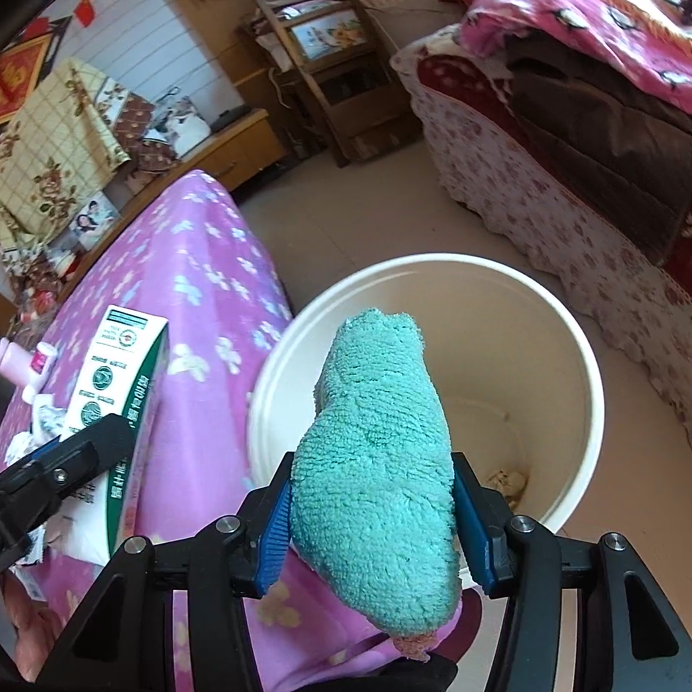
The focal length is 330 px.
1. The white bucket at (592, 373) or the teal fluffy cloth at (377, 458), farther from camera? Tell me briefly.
The white bucket, by depth.
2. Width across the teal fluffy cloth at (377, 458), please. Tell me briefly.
Best guess: 49mm.
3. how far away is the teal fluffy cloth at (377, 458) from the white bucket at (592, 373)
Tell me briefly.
Just about 165mm.
